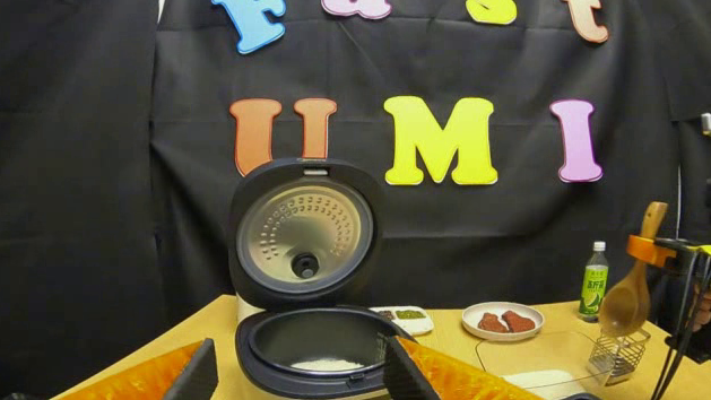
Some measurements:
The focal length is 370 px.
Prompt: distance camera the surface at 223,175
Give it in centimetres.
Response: about 98.6 centimetres

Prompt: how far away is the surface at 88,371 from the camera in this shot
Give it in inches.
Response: about 28.3 inches

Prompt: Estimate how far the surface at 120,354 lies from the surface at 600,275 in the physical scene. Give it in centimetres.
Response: about 132.7 centimetres

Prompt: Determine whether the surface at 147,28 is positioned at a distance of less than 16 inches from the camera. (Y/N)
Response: N

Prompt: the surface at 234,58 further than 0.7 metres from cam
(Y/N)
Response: Y

